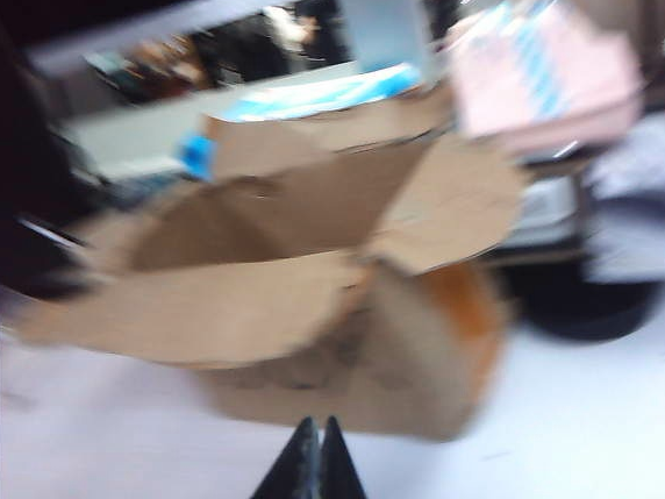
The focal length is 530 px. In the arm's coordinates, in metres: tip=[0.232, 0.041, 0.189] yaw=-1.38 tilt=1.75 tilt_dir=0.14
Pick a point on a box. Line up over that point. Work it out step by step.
Box: at (331, 291)
Spot straight below the gripper: below the image
Gap right in the image ≈ -0.022 m
Gap up in the image ≈ 0.117 m
Image right, in the arm's axes = (cos(yaw), sin(yaw)) = (cos(-1.38), sin(-1.38)) = (0.190, -0.982)
Image up, in the arm's axes = (-sin(yaw), cos(yaw)) = (0.982, 0.190)
Move = gap right × image right + gap up × image up = -0.022 × (0.190, -0.982) + 0.117 × (0.982, 0.190) = (0.111, 0.044) m
New position = tip + move = (0.232, 0.041) + (0.111, 0.044) = (0.343, 0.085) m
Distance to move = √(0.111² + 0.044²) = 0.119 m
Lined up before moving (within 0.02 m)? 0.119 ≥ 0.02, so no
